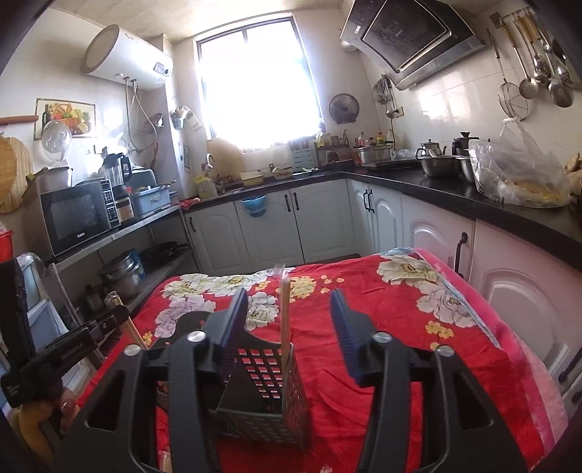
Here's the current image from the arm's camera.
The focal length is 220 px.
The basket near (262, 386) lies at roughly 8.8in from the camera.
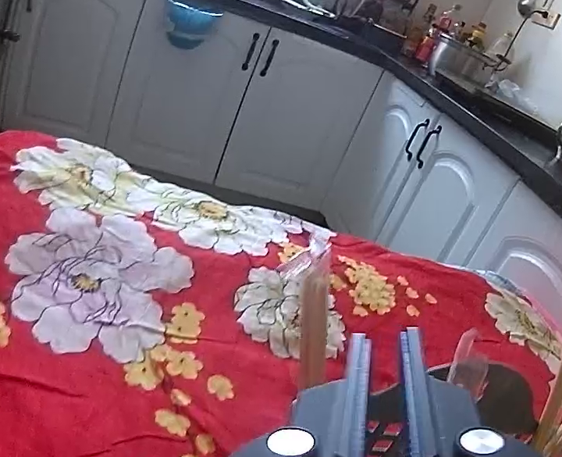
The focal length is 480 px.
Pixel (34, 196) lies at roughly 16.7in from the camera.
